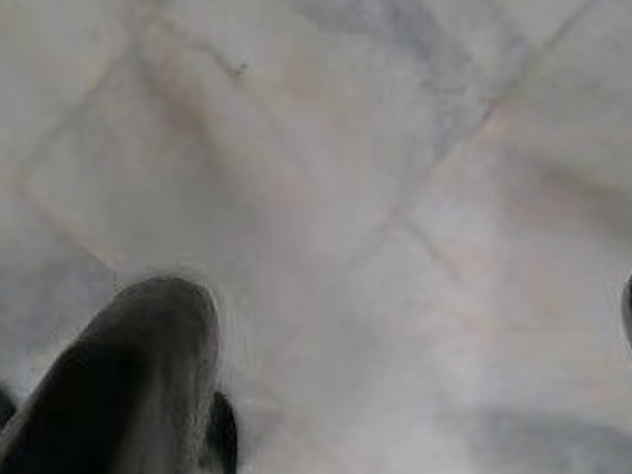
depth to pixel (446, 421): 616 mm
estimated 3D distance, pixel (482, 426) to pixel (498, 51): 324 mm
3D dist pixel (537, 376) to pixel (446, 421): 87 mm
depth to pixel (498, 51): 642 mm
depth reading for pixel (367, 81): 642 mm
pixel (367, 81) → pixel (476, 431) length: 316 mm
pixel (537, 376) depth (from camera): 617 mm
